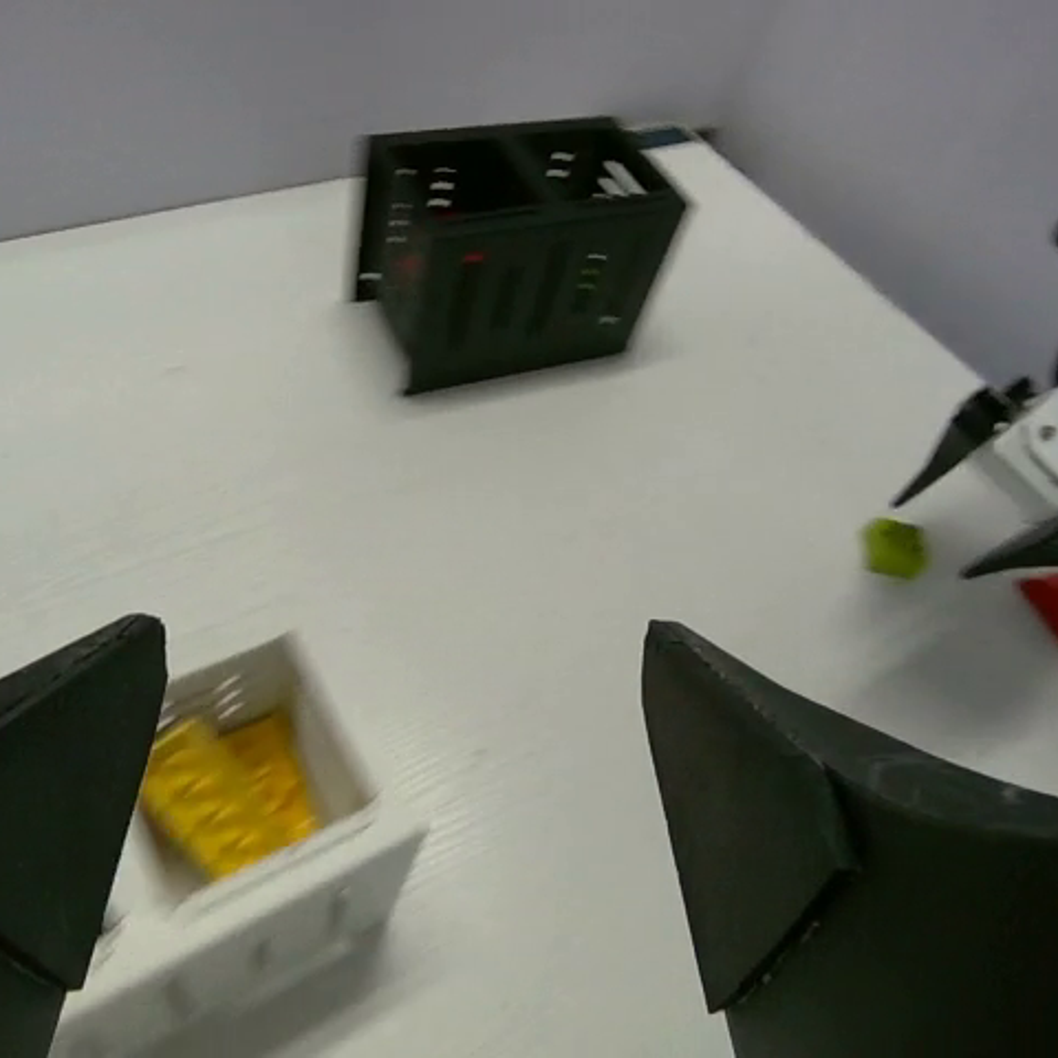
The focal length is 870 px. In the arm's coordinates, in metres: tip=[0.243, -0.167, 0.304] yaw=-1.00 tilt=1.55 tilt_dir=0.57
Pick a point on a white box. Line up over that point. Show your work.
White box: pixel (199, 946)
Going straight down, the gripper lands at: (311, 986)
Offset right in the image ≈ -0.040 m
Offset up in the image ≈ -0.014 m (as if seen from straight overhead; perspective puts the point's pixel above the landing spot)
Image right, in the arm's axes = (cos(yaw), sin(yaw)) = (cos(-1.00), sin(-1.00)) = (0.540, -0.841)
Image up, in the arm's axes = (-sin(yaw), cos(yaw)) = (0.841, 0.540)
Move = offset right × image right + offset up × image up = -0.040 × (0.540, -0.841) + (-0.014) × (0.841, 0.540) = (-0.033, 0.026) m
New position = tip + move = (0.243, -0.167) + (-0.033, 0.026) = (0.210, -0.141) m
Length of the move = √((-0.033)² + 0.026²) = 0.042 m
Lined up before moving (within 0.02 m)? 0.042 ≥ 0.02, so no
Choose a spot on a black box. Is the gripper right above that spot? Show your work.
Black box: pixel (514, 241)
Going straight down, the gripper lands at: (311, 986)
Offset right in the image ≈ 0.077 m
Offset up in the image ≈ 0.383 m
Image right, in the arm's axes = (cos(yaw), sin(yaw)) = (cos(-1.00), sin(-1.00)) = (0.540, -0.841)
Image up, in the arm's axes = (-sin(yaw), cos(yaw)) = (0.841, 0.540)
Move = offset right × image right + offset up × image up = 0.077 × (0.540, -0.841) + 0.383 × (0.841, 0.540) = (0.364, 0.142) m
New position = tip + move = (0.243, -0.167) + (0.364, 0.142) = (0.607, -0.025) m
Length of the move = √(0.364² + 0.142²) = 0.391 m
Lined up (within 0.02 m)? 0.391 ≥ 0.02, so no
